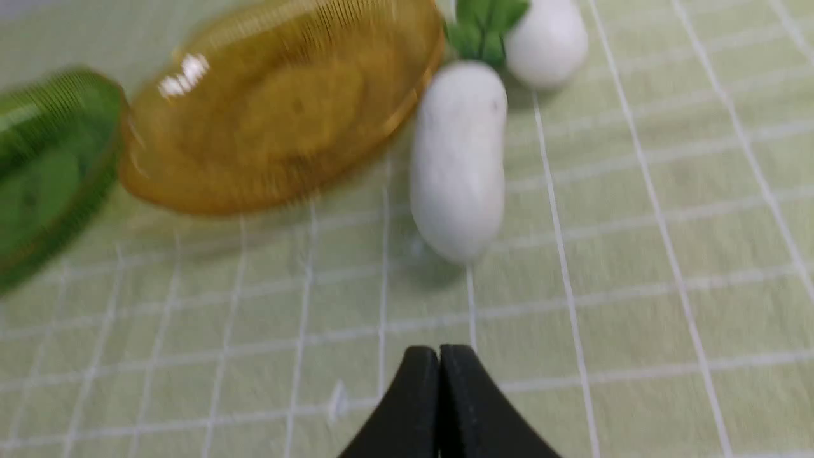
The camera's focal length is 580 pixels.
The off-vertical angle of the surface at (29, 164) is 87°.
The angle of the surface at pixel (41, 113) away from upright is 39°.
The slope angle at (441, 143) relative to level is 9°.
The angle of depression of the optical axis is 49°.
